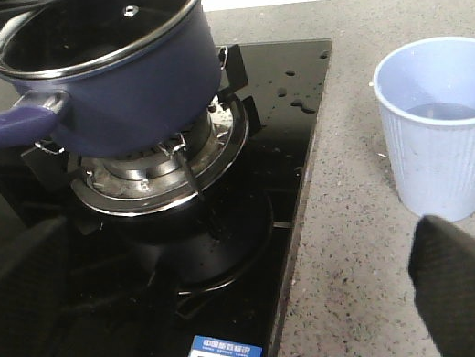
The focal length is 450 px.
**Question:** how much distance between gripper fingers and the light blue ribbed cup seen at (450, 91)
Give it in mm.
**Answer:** 240mm

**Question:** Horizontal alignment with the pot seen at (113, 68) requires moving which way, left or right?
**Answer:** Left

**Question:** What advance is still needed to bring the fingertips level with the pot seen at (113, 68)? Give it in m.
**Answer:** 0.191m

